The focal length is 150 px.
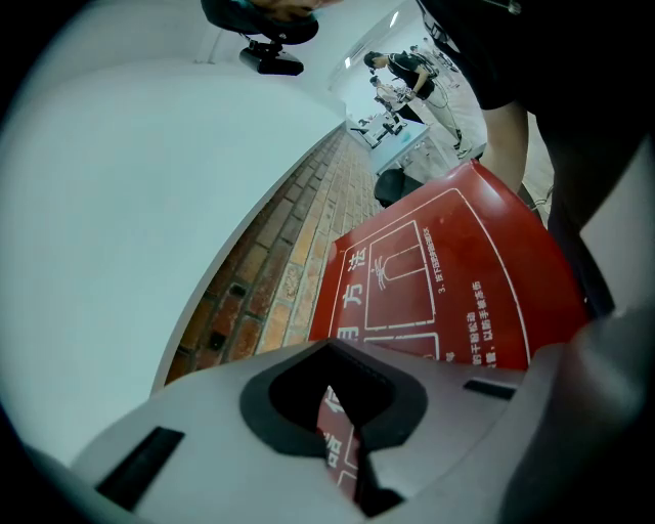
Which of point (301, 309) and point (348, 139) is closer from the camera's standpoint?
point (301, 309)

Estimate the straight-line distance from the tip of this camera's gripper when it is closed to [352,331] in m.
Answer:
0.018

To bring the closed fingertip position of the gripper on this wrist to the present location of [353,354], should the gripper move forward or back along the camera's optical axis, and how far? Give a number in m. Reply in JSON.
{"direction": "back", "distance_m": 0.032}

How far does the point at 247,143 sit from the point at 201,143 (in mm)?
136

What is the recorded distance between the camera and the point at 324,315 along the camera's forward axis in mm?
147

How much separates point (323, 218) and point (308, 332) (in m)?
0.459

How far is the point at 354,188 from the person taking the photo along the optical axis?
3.369 feet

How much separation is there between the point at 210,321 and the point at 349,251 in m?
0.314

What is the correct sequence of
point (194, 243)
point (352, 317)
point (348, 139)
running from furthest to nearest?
point (348, 139) > point (194, 243) > point (352, 317)

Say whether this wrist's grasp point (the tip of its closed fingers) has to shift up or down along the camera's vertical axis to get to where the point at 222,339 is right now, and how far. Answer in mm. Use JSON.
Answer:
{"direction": "down", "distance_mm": 106}

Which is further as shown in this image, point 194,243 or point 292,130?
point 292,130

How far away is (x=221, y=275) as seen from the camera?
0.323 m

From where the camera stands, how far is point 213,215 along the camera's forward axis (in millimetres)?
226

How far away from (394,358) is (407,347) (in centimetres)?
2.4

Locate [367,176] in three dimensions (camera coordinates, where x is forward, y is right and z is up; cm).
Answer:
(141.6, 42.6, 86.9)

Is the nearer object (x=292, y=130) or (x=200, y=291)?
(x=200, y=291)

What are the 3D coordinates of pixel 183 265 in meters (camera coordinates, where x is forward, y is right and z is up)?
(0.171, -0.196, -0.004)

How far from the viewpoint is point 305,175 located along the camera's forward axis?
2.385 feet

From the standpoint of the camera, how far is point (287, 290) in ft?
1.351

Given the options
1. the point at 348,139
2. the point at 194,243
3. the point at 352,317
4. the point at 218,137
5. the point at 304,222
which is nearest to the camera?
the point at 352,317

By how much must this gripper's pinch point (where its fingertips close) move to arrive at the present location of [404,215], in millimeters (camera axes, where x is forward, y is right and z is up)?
(27, 68, 99)

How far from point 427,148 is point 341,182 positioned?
232.9cm

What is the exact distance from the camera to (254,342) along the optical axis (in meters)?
0.305

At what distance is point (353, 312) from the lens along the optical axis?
0.128 m

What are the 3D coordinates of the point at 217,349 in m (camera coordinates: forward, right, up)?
(0.253, -0.219, -0.177)

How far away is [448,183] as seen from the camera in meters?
0.115

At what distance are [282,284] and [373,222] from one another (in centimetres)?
31.5
